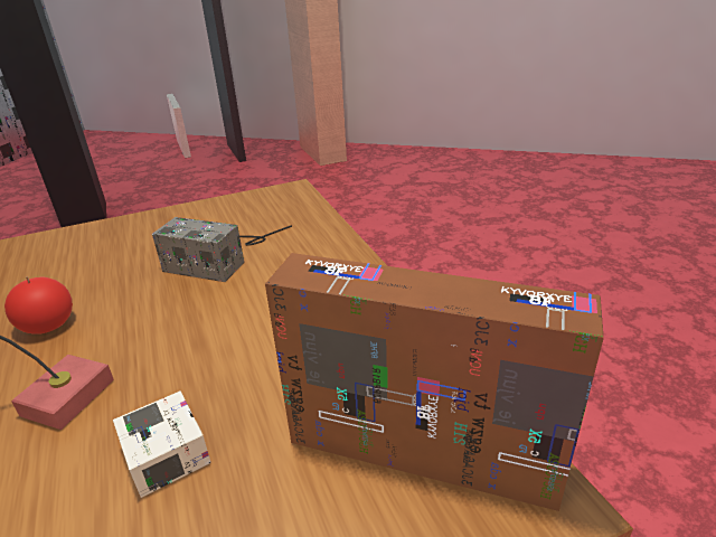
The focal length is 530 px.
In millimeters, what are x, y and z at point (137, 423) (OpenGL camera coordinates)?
(-233, -164, -557)

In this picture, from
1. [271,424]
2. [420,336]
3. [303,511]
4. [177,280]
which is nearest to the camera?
[420,336]

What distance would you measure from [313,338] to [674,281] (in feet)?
6.37

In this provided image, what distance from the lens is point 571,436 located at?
0.45 meters

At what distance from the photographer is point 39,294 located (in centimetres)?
73.3

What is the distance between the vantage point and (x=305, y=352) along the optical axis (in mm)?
499

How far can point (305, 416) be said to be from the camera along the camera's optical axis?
0.55 meters

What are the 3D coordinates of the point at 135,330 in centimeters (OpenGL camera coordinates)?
(-32.3, -9.0, -76.7)

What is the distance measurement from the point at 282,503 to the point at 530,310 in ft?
1.01

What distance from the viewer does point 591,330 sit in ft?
1.29

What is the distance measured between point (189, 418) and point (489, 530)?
12.57 inches

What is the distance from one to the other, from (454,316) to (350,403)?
15.7cm

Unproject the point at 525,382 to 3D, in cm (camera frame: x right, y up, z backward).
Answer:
(13.7, -9.3, -43.2)

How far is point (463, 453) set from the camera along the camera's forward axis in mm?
500

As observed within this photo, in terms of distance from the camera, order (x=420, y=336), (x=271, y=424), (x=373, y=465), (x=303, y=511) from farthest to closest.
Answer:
(x=271, y=424), (x=373, y=465), (x=303, y=511), (x=420, y=336)

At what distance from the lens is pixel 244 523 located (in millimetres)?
503

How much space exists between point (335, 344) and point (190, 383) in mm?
280

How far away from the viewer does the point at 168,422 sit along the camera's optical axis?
55.6 centimetres

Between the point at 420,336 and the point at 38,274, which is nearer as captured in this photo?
the point at 420,336

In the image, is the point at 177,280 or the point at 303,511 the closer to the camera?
the point at 303,511

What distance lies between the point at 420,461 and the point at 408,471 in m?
0.02

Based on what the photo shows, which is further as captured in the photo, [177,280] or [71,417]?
[177,280]

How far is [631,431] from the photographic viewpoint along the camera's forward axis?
55.33 inches
